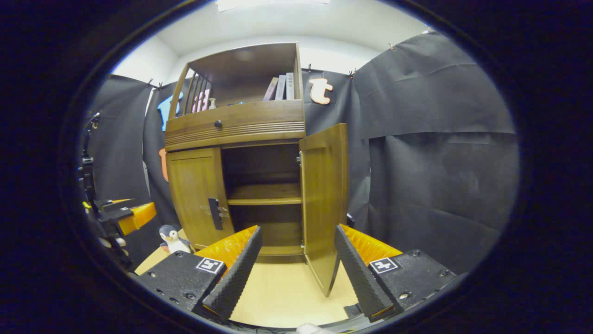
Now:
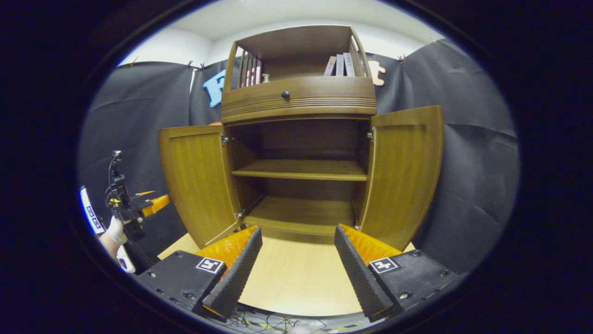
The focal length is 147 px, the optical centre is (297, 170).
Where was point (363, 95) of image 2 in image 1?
[292, 119]
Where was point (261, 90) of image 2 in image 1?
[199, 118]
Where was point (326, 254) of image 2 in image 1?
[278, 272]
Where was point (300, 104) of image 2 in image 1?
[232, 133]
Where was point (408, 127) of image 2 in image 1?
[321, 149]
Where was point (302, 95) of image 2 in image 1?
[234, 123]
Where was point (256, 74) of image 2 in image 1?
[205, 98]
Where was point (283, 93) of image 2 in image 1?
[216, 123]
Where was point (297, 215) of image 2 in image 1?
hidden
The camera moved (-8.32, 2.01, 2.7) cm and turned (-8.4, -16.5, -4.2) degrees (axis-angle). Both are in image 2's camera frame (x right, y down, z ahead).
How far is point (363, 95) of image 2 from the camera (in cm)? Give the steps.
In image 1: (292, 119)
Lens distortion: too large to triangulate
Depth by eye ~ 36.7 cm
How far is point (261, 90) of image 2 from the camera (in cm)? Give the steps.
In image 1: (199, 118)
Lens distortion: too large to triangulate
Depth by eye ~ 42.5 cm
